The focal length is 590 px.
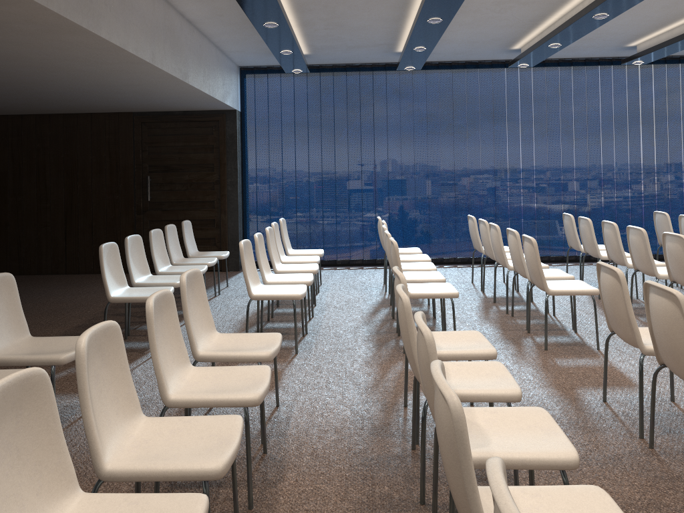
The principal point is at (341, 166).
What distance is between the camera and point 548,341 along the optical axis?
4.94 m

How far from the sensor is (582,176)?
9005 mm

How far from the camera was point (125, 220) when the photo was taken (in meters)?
8.91

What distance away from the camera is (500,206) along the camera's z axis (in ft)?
29.6

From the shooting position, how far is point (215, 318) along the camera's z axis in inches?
236

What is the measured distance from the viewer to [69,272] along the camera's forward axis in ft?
29.3

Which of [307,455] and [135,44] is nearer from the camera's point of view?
[307,455]

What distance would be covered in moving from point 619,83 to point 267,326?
262 inches

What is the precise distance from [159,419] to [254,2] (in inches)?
140

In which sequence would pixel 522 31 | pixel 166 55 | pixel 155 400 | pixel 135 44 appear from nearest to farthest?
1. pixel 155 400
2. pixel 135 44
3. pixel 166 55
4. pixel 522 31

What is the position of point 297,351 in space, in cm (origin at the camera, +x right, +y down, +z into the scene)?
(-36, 150, 474)

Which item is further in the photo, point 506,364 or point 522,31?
point 522,31

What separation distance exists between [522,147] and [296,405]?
6.39 meters

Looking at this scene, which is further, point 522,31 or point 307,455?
point 522,31

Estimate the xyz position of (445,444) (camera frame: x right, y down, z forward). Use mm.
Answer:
(271, 727, 1528)

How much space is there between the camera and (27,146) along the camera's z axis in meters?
8.95

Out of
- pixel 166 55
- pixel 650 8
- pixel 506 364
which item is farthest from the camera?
pixel 650 8

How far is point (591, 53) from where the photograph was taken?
8684mm

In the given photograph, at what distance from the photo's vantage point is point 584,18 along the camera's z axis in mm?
5726

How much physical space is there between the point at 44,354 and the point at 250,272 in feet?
6.63

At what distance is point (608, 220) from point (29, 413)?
882 centimetres

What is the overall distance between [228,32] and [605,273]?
199 inches

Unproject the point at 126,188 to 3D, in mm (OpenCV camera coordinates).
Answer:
(-3281, 334, 8918)
